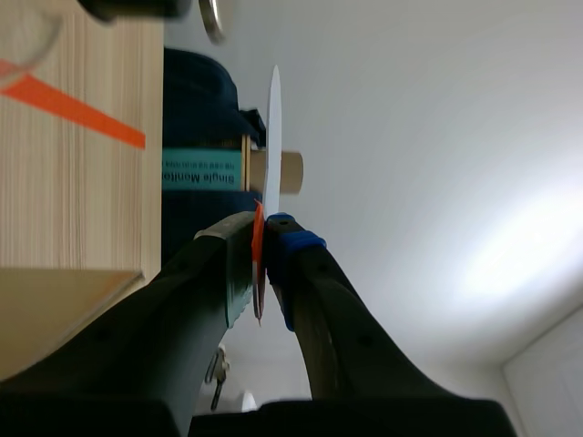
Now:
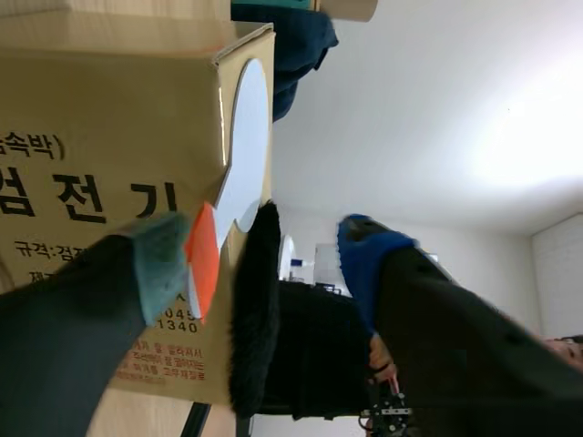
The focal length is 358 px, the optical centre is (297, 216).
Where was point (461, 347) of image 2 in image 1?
on the gripper
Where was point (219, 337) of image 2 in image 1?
out of view
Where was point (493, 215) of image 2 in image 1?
[458, 346]
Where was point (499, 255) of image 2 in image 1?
[475, 389]
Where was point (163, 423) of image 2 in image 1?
out of view
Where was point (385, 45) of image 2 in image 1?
[324, 200]
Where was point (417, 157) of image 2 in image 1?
[372, 297]
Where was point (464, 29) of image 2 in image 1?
[390, 185]
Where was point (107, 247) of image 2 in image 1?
on the gripper
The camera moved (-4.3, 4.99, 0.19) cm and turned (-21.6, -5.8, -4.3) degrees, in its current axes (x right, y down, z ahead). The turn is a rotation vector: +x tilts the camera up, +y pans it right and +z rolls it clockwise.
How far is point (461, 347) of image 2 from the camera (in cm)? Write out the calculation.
In image 1: it moves with the camera, so can't triangulate
Depth by eye ≈ 7.2 cm
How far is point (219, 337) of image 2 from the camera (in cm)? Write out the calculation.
In image 1: out of view, so can't triangulate
Depth by eye ≈ 15.4 cm
